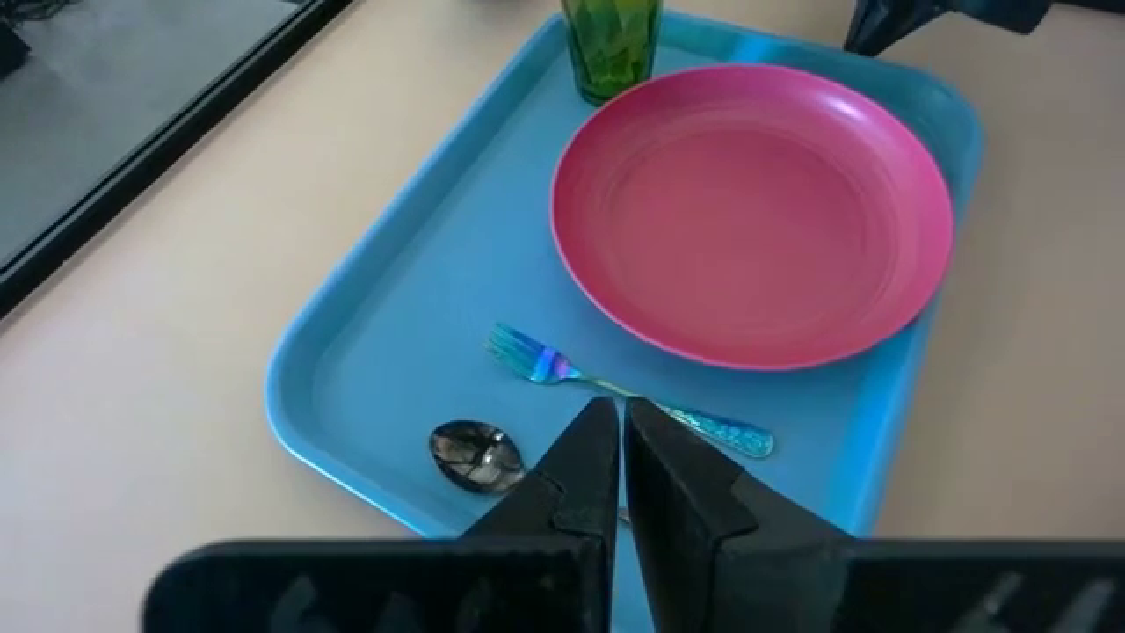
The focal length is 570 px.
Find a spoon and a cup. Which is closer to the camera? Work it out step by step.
Spoon: at (475, 451), depth ~ 33.3 cm
Cup: at (595, 29), depth ~ 40.2 cm
Compare the depths: 33.3 < 40.2
Answer: spoon
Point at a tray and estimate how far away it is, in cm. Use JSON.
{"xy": [384, 370], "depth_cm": 36.8}
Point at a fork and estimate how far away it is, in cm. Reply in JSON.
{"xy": [533, 359], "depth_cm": 35.7}
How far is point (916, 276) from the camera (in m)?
0.354
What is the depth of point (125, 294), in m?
0.428
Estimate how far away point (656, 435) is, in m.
0.087
